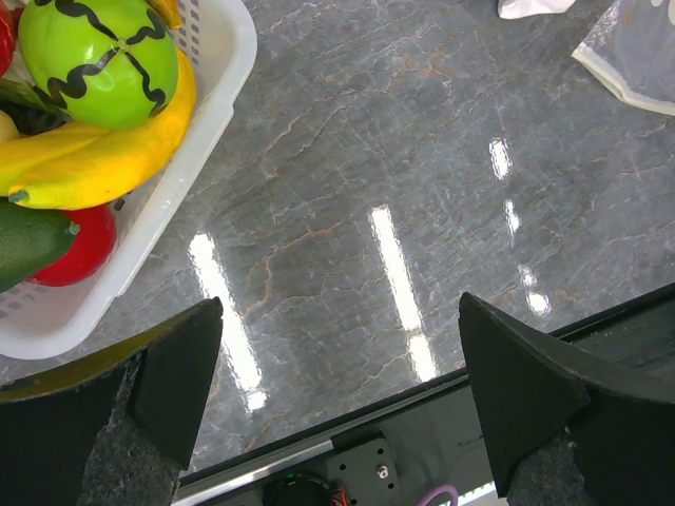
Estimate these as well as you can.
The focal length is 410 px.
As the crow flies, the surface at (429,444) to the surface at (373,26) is 417 mm.
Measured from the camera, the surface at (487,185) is 419 mm away.
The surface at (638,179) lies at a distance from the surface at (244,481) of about 523 mm.
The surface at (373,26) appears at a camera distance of 381 mm.
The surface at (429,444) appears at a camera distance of 429 mm.
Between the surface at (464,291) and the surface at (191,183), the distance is 286 mm.
